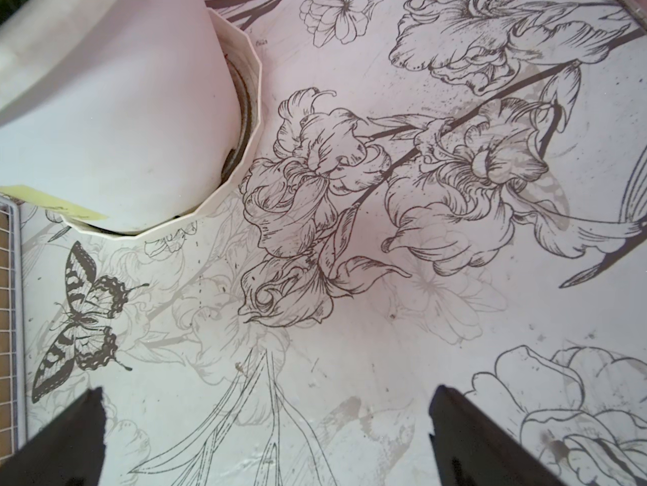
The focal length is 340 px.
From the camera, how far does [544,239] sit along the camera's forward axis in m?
0.191

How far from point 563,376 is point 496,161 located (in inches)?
3.97

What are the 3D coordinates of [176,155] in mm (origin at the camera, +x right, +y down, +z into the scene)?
(-70, -39, 151)

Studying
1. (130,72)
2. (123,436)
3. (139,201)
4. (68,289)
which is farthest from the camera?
(68,289)

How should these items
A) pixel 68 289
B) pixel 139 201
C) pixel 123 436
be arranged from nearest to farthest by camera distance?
pixel 139 201 → pixel 123 436 → pixel 68 289

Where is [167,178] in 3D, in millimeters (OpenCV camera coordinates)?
(-78, -30, 158)

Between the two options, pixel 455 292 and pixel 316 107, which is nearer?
pixel 455 292

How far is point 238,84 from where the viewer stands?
21.9 centimetres

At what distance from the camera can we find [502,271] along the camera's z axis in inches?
7.43

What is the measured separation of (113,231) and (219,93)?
0.104 m

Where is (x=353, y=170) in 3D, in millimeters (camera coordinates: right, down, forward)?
(16, -41, 206)

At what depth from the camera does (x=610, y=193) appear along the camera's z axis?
195mm

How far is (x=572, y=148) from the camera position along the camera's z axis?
0.201 meters

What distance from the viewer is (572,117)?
0.205 metres

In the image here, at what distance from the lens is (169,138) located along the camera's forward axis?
0.459 feet

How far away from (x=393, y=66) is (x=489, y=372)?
0.169 m

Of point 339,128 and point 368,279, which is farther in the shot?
point 339,128

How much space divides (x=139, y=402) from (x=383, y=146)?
0.197m

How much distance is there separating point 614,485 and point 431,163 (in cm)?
15.0

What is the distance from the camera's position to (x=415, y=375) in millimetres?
180

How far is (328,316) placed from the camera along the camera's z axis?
0.617 feet

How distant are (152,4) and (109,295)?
16.4 centimetres

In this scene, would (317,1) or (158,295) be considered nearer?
(158,295)
